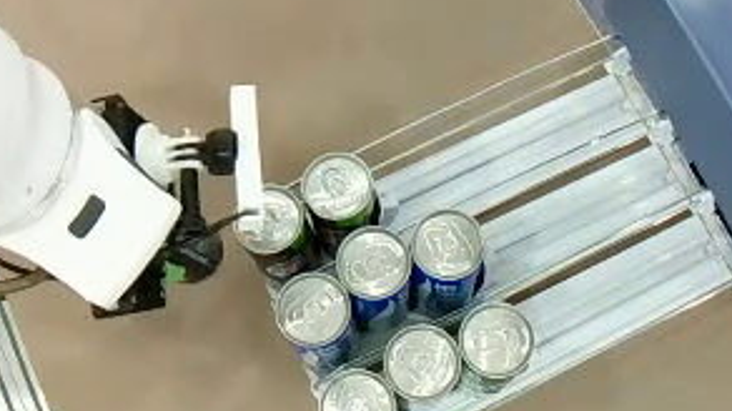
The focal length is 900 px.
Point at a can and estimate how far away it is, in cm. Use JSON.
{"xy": [314, 306], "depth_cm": 60.3}
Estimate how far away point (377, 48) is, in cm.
81.5
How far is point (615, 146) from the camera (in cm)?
78.7
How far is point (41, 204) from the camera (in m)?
0.39
